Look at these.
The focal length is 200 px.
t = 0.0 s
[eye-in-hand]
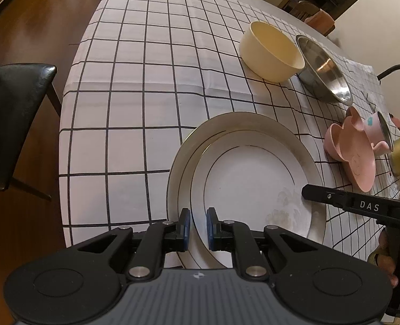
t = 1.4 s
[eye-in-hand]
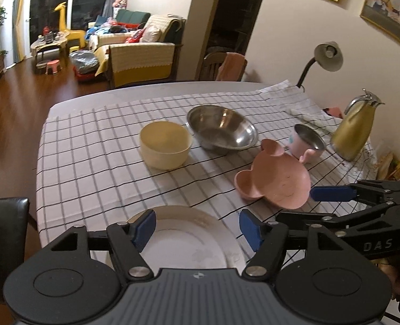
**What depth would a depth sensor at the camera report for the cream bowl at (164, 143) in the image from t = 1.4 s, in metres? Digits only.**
0.461

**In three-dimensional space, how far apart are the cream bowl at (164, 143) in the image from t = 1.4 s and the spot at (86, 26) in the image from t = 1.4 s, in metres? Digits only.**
4.856

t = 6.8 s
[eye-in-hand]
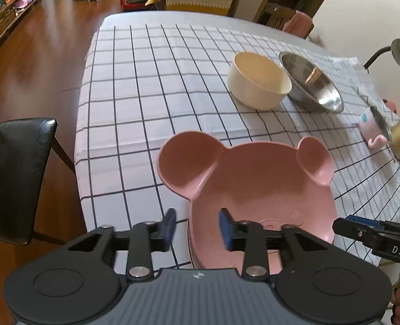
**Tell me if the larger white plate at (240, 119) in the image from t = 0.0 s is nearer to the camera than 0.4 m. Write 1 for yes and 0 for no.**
1

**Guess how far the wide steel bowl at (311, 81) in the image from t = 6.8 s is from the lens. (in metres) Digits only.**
0.420

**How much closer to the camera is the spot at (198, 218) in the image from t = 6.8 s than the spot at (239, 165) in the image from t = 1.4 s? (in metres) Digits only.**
0.304

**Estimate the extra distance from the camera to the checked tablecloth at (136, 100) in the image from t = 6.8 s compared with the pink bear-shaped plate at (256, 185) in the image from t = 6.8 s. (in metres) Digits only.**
0.051

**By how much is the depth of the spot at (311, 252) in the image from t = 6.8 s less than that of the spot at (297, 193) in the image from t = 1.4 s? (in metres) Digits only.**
0.381

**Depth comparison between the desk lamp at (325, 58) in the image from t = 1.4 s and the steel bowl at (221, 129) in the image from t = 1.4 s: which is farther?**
desk lamp

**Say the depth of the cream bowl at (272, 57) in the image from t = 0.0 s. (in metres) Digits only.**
0.246

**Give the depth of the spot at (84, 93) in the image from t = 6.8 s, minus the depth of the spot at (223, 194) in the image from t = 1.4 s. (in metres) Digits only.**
-0.147

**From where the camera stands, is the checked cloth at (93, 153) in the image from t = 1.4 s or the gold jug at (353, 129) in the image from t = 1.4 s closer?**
checked cloth

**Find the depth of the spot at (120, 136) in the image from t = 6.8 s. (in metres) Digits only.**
0.244

